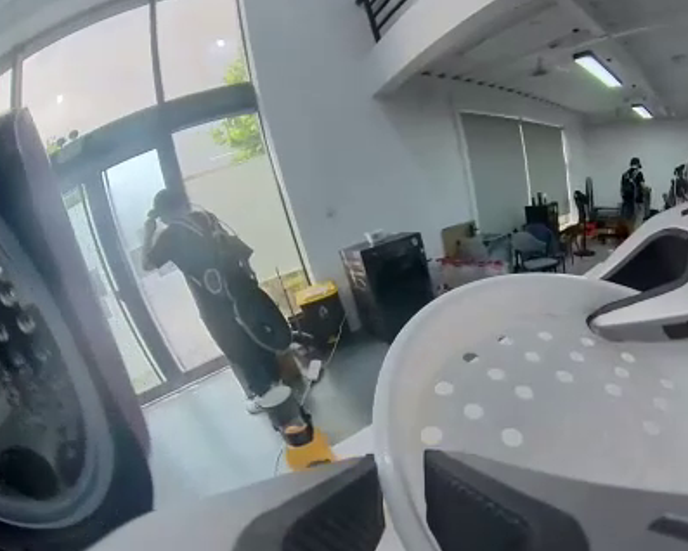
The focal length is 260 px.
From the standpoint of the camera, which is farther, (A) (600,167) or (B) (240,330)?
(A) (600,167)

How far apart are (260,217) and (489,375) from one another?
9.318 feet

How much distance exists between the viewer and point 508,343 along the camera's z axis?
0.414ft

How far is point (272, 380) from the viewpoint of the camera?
183.1cm

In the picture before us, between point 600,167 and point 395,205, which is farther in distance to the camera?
point 600,167

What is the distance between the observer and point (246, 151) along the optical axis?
2616 millimetres

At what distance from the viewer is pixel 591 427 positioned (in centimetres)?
8.4

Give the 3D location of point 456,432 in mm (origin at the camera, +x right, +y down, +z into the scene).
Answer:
(53, 75, 103)

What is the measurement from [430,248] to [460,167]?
1.155m

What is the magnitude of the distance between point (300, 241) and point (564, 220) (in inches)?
191.84

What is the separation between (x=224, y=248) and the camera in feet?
5.036

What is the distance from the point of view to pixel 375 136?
105.90 inches

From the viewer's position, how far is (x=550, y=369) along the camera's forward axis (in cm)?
11.1

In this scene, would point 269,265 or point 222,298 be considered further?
point 269,265

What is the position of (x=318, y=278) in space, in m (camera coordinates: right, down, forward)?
(-0.264, 0.024, 2.695)

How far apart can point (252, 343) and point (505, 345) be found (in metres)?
1.699

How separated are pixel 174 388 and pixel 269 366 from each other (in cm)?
156.3

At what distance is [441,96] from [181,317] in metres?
3.852

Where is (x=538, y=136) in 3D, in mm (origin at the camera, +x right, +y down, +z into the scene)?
(3135, -2558, 3545)

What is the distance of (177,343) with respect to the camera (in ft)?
8.389

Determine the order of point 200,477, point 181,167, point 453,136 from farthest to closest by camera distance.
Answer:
point 453,136 → point 181,167 → point 200,477

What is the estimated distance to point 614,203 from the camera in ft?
11.968

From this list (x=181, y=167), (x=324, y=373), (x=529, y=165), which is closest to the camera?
(x=324, y=373)
